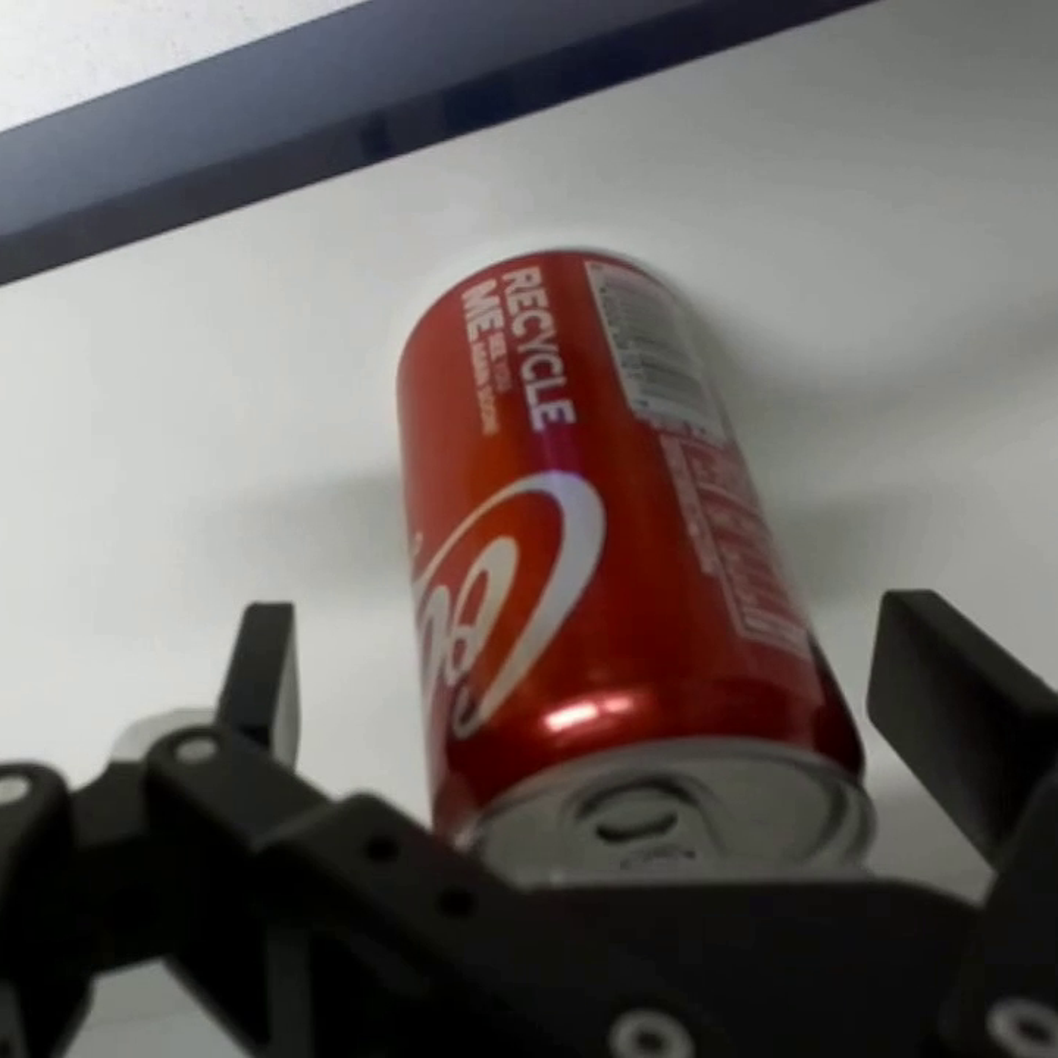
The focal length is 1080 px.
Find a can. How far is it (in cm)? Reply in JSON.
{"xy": [644, 744], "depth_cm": 13.0}
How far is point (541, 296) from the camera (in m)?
0.18
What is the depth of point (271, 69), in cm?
22.0
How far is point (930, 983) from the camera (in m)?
0.08
